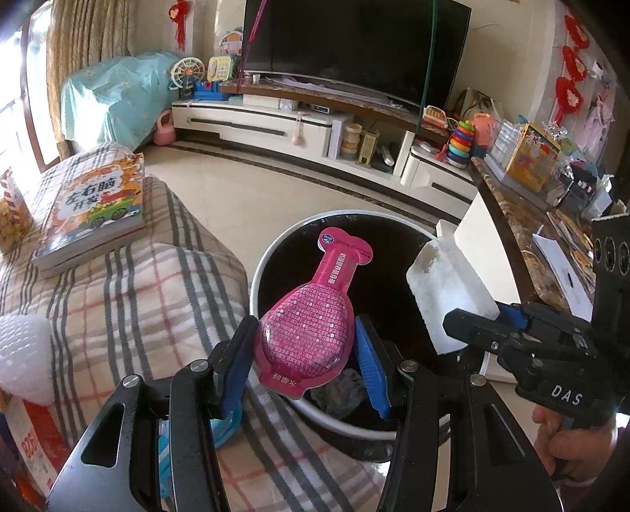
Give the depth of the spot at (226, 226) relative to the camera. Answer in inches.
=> Around 38.1 inches
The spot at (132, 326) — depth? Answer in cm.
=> Around 14.4 centimetres
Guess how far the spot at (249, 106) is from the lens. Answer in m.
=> Around 1.158 metres
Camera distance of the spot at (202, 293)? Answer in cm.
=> Around 16.4 centimetres
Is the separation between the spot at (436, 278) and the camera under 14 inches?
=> Yes
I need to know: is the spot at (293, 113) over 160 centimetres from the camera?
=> No
